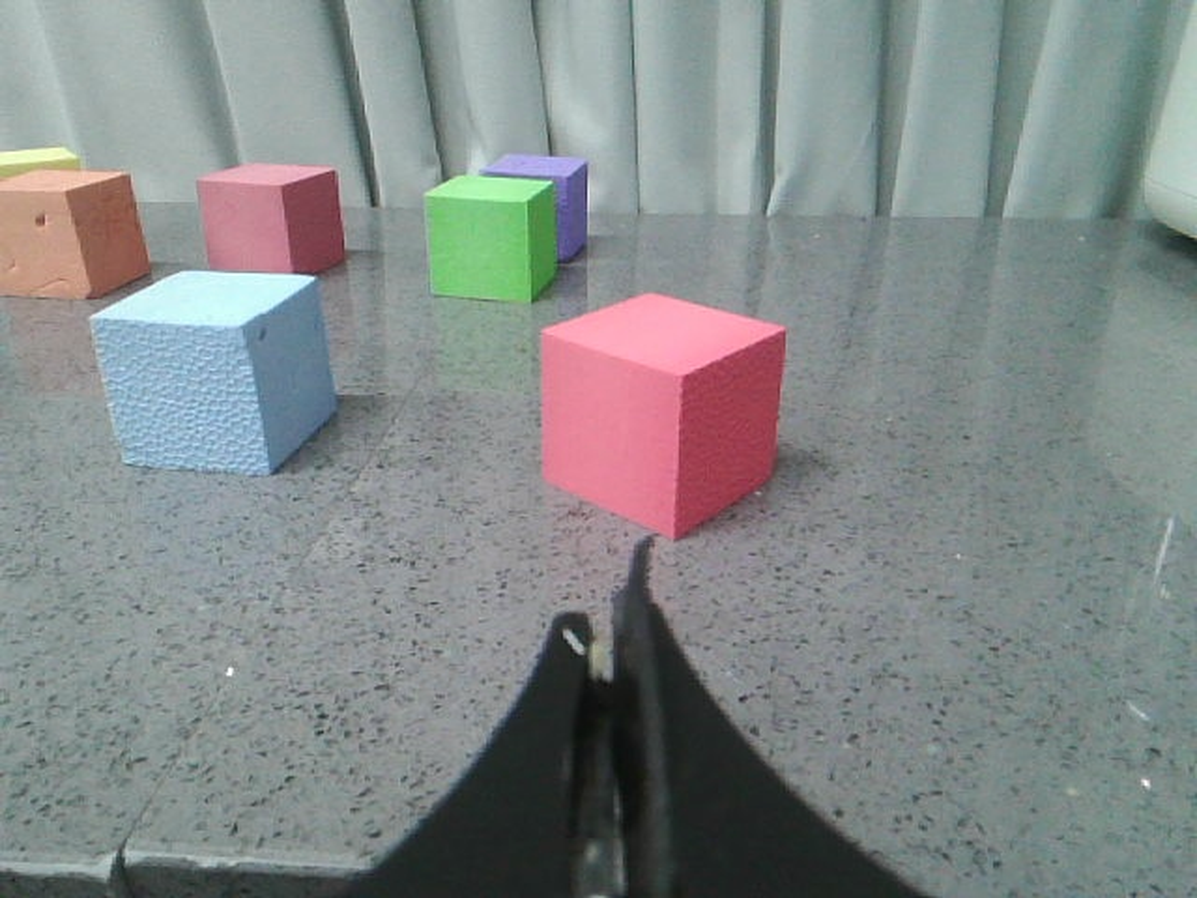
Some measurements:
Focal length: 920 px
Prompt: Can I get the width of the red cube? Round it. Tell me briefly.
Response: 8cm, roughly.

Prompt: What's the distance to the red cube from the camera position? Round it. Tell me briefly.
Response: Roughly 29cm from the viewpoint.

